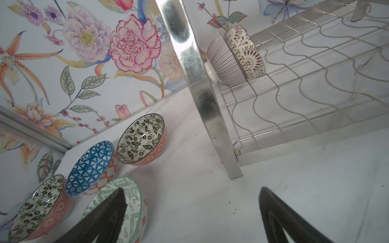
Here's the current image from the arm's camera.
How much further along its pointing direction must the tool tip go to reach the level of the green bowl at (134, 202) (cm)? Roughly is fine. Digits only.

10

Is it an upward or downward move in the gripper's image to point at the green bowl at (134, 202)?

down

I need to center on the green bowl at (134, 202). Shift left or right?

left

